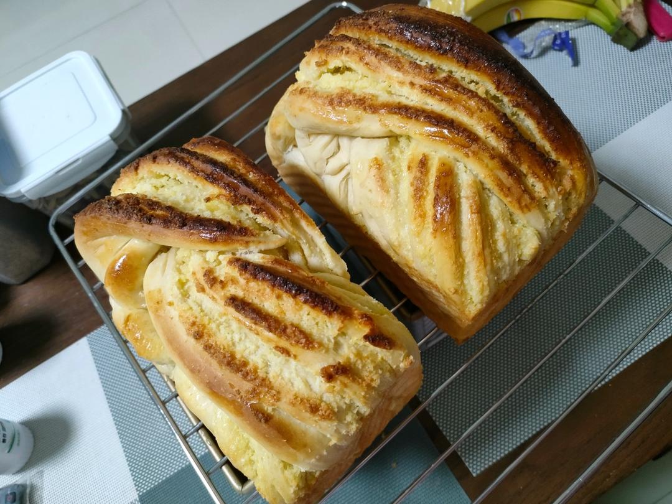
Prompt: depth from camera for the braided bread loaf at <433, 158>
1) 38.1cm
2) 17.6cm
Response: 1

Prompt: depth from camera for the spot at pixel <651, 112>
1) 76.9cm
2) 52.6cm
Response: 2

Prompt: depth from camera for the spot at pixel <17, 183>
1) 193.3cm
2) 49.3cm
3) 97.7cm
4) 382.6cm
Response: 2

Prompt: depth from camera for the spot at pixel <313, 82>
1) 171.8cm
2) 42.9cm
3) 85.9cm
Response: 2

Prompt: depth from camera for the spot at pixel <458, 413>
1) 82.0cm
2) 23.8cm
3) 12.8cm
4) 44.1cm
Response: 4

